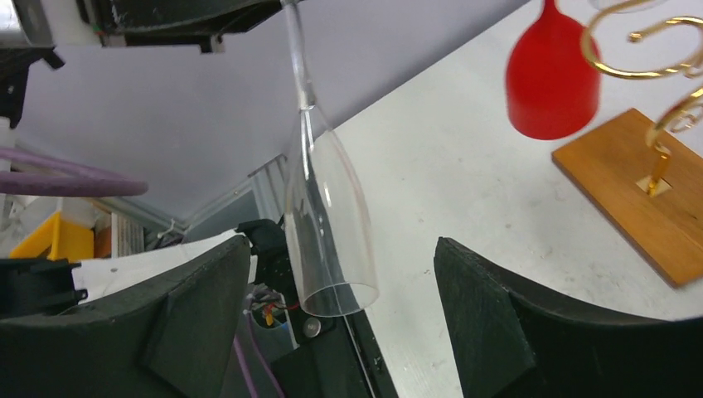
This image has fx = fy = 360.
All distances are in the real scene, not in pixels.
Q: distance between point <269, 177> and point <102, 243>? Reply in plain English. It comes to 37.2 centimeters.
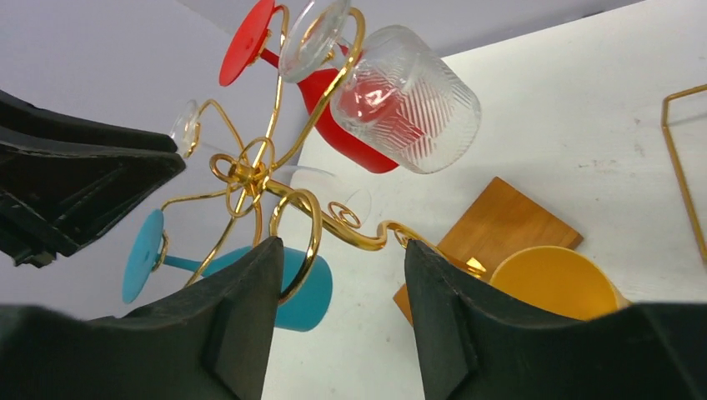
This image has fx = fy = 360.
Q: distance between point <697, 227> and point <468, 278>? Reply in plain English. It comes to 34.7 centimeters.
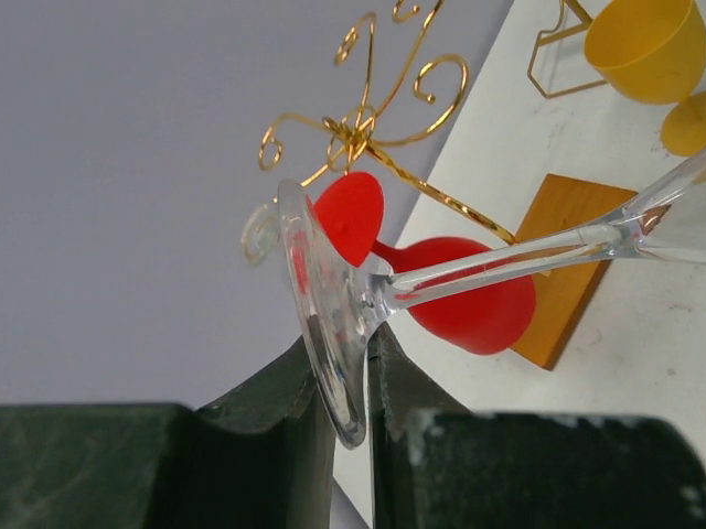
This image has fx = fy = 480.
Q: distance between point <449, 157> and point <544, 380>? Reply in plain English. It comes to 39.9 centimeters.
